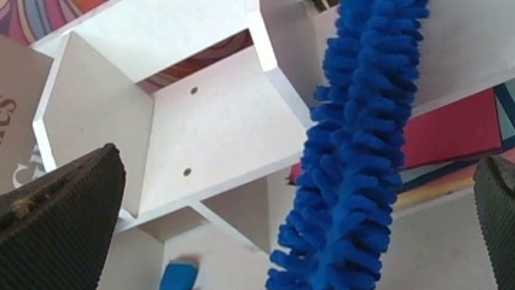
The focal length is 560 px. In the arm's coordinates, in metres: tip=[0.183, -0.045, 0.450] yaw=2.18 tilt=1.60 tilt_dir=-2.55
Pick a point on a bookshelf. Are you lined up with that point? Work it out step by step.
Bookshelf: at (206, 127)
Going straight down, the gripper lands: below the image
Gap right in the image ≈ -0.205 m
Gap up in the image ≈ 0.230 m
Image right, in the arm's axes = (cos(yaw), sin(yaw)) = (cos(2.18), sin(2.18)) = (-0.572, 0.820)
Image up, in the arm's axes = (-sin(yaw), cos(yaw)) = (-0.820, -0.572)
Move = gap right · image right + gap up · image up = -0.205 · (-0.572, 0.820) + 0.230 · (-0.820, -0.572) = (-0.071, -0.300) m
Target = tip + move = (0.183, -0.045) + (-0.071, -0.300) = (0.112, -0.345) m
Distance to move = √((-0.071)² + (-0.300)²) = 0.308 m
Lined up (within 0.02 m)? 0.308 ≥ 0.02, so no
